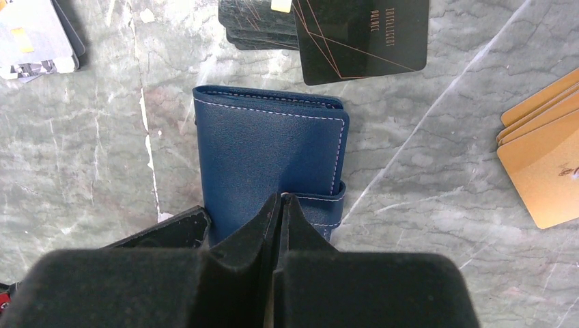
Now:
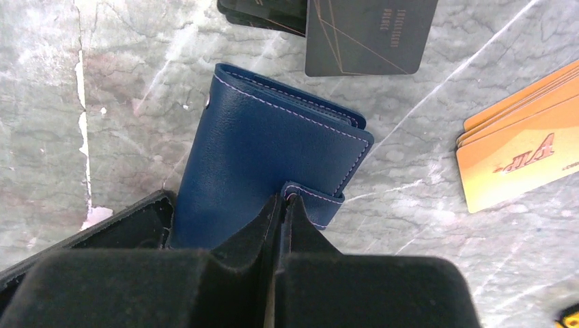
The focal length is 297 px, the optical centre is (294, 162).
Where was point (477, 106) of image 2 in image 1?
[514, 96]
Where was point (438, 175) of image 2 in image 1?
[483, 181]
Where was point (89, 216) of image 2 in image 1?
[158, 220]
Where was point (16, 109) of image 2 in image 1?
[109, 136]
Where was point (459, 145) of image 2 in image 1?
[500, 144]
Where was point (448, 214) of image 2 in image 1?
[512, 230]
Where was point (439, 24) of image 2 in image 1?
[439, 15]
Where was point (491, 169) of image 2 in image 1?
[555, 171]
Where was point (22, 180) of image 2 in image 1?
[115, 189]
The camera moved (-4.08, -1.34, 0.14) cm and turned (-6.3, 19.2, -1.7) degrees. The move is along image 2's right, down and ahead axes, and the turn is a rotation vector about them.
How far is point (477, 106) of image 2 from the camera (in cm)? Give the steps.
In image 1: (514, 96)
Lens distortion: small
With the camera's turn undone = (514, 96) rotated by (6.3, -19.2, 1.7) degrees = (392, 79)
Disparity in x = 392 - 477 = -85 px
Pixels from centre = 392 - 294 = 98 px
Depth = (focal length * move right - pixels from centre * move ahead) / disparity = (297 * (-4.08) - 98 * 0.14) / (-85) = (-1211.76 - 13.72) / (-85) = -1225.48 / (-85) = 14.4 cm
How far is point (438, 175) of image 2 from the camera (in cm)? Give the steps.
In image 1: (483, 181)
Lens distortion: small
With the camera's turn undone = (483, 181) rotated by (6.3, -19.2, 1.7) degrees = (364, 151)
Disparity in x = 364 - 438 = -74 px
Pixels from centre = 364 - 294 = 70 px
Depth = (focal length * move right - pixels from centre * move ahead) / disparity = (297 * (-4.08) - 70 * 0.14) / (-74) = (-1211.76 - 9.8) / (-74) = -1221.56 / (-74) = 16.5 cm
